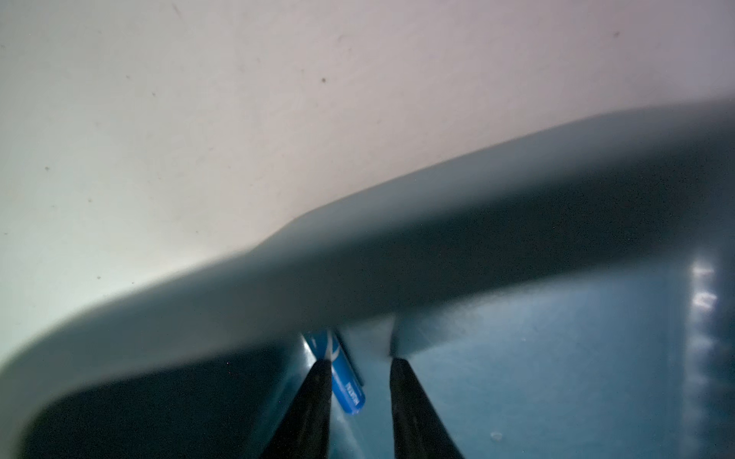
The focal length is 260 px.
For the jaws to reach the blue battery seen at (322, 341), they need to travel 1.6 cm left, 0.6 cm up and 0.8 cm forward.
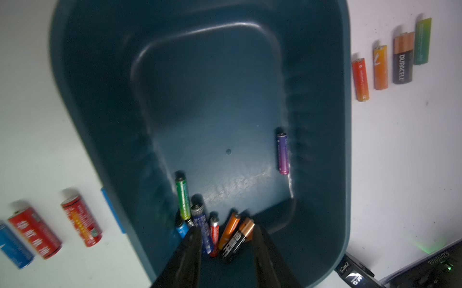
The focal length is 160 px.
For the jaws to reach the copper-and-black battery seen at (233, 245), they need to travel 0.5 cm right, 8.7 cm down and 4.8 cm forward.
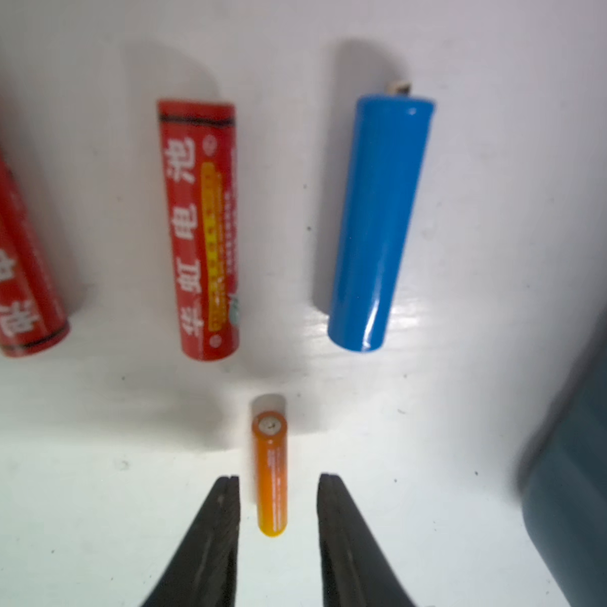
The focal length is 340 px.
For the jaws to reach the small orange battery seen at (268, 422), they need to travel 0.4 cm left, 1.6 cm up and 0.8 cm forward.
